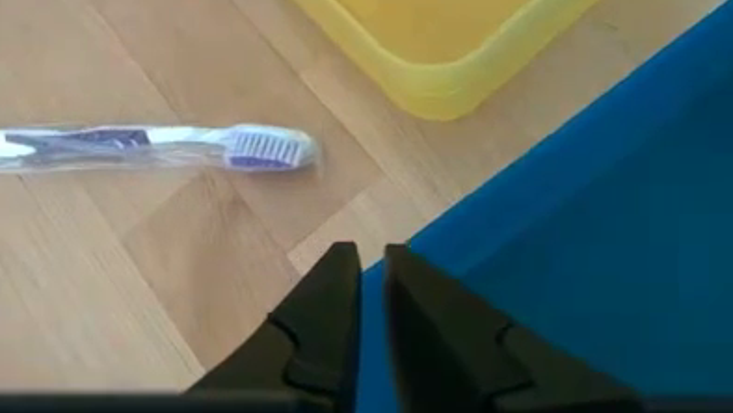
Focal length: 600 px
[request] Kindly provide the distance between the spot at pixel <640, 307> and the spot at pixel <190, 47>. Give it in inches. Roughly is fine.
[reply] 8 in
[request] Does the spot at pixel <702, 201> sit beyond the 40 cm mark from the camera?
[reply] no
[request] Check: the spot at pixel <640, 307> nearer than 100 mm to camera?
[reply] no
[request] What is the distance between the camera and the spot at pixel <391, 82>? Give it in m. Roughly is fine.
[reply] 0.19 m
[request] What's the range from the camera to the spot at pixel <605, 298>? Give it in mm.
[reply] 204 mm
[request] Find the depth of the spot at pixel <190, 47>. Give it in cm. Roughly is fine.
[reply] 24 cm
